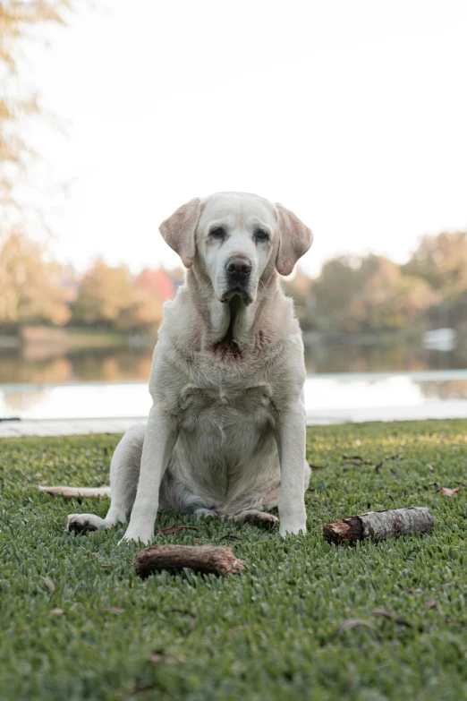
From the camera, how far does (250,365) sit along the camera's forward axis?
3451 millimetres

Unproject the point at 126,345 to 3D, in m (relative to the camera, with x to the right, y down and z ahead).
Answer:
(-9.65, -0.48, 62.12)

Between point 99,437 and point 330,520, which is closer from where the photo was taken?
point 330,520

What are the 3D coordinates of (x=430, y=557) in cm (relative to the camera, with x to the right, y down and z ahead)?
(83, 87, 290)

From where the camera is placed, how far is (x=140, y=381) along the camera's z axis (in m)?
15.6

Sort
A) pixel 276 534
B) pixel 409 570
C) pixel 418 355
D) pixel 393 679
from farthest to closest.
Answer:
pixel 418 355
pixel 276 534
pixel 409 570
pixel 393 679

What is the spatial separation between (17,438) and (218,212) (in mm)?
4637

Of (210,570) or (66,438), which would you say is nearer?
(210,570)

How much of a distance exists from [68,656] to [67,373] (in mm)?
20530

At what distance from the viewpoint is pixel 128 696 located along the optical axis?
1.71 metres

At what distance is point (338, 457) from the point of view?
5.80 metres

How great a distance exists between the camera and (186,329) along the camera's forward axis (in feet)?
11.6

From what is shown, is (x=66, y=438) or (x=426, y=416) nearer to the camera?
(x=66, y=438)

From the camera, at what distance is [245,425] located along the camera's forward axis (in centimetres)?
356

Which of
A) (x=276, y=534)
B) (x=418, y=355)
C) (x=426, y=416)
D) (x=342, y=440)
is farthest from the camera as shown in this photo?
(x=418, y=355)

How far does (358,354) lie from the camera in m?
36.2

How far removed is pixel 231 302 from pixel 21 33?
16546 mm

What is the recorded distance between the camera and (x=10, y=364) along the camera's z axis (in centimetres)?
2828

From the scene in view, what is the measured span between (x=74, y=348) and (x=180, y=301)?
49620mm

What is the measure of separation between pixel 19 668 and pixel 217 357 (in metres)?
1.87

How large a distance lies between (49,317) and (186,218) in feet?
235

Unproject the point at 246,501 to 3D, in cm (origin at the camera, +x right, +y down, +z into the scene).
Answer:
(7, 86, 391)

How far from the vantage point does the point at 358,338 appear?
79.2m
